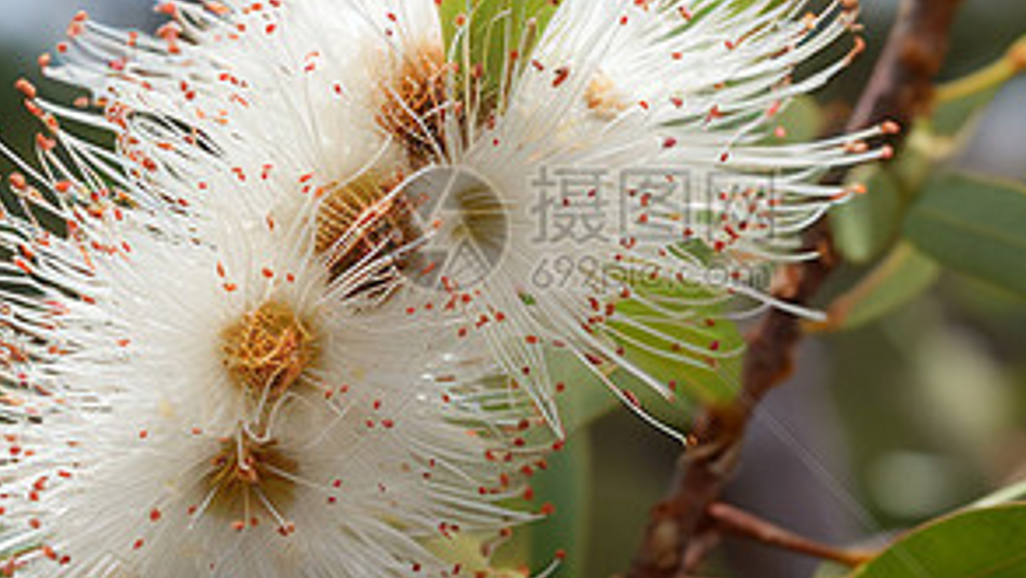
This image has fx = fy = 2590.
<question>Judging by the image, how wide do you think the flower center at (x=365, y=232) is?</question>
<answer>It's about 0.3 inches across.</answer>
<question>How far off is the white bottlebrush flower at (x=576, y=113) from whoever took this picture?</question>
<answer>It's roughly 8.8 inches from the lens.</answer>
<question>What's the as-the-crow-flies distance from the white bottlebrush flower at (x=576, y=113) to the flower cluster at (x=341, y=274)?</question>
<answer>approx 1.0 inches</answer>
